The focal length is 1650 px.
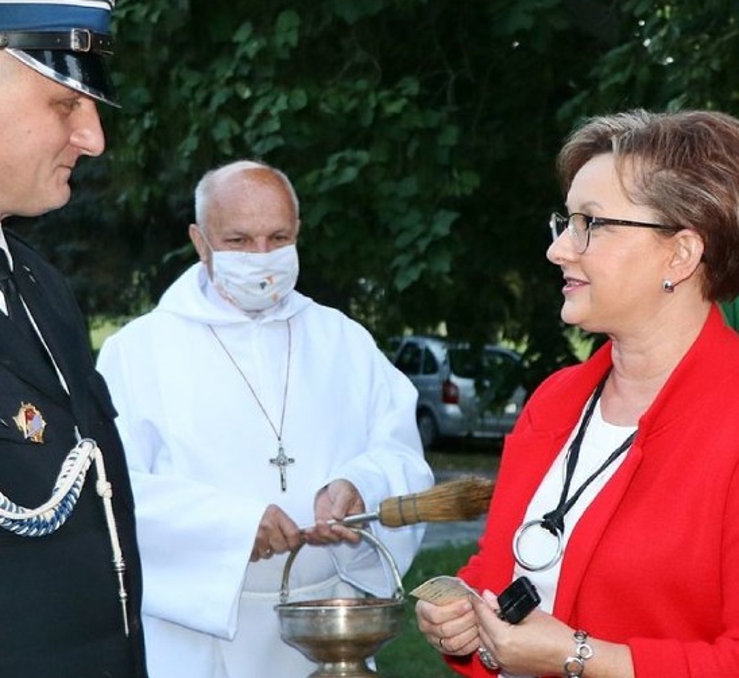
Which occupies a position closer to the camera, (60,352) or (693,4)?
(60,352)

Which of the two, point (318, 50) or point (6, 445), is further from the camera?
point (318, 50)

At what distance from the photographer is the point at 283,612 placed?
4.15 meters

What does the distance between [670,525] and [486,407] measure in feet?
41.3

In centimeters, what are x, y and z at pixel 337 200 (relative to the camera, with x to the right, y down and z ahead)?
(-24, -103, 1235)

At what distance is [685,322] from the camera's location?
307cm

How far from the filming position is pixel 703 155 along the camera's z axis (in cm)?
302

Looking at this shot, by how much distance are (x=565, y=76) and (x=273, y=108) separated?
3.15 meters

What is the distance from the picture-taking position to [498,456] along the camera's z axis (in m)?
25.0

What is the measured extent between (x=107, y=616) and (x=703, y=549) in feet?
3.29

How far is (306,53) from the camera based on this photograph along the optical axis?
13180mm

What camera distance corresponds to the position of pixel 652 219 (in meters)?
3.02

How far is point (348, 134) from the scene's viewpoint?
501 inches

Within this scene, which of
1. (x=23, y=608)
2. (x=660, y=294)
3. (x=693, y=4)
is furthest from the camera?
(x=693, y=4)

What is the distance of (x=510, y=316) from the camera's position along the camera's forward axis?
15.7m

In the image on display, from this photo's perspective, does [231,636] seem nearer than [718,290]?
No

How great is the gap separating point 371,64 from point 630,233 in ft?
33.9

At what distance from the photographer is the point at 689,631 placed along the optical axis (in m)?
2.82

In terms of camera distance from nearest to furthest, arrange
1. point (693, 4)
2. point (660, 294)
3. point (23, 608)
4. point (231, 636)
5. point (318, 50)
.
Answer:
point (23, 608), point (660, 294), point (231, 636), point (693, 4), point (318, 50)

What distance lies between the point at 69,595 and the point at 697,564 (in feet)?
3.42

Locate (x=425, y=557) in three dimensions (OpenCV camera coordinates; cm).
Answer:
(46, 178, 1349)

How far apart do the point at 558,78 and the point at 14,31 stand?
11.9 metres

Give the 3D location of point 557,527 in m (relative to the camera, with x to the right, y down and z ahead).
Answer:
(0.34, 0.35, 3.04)
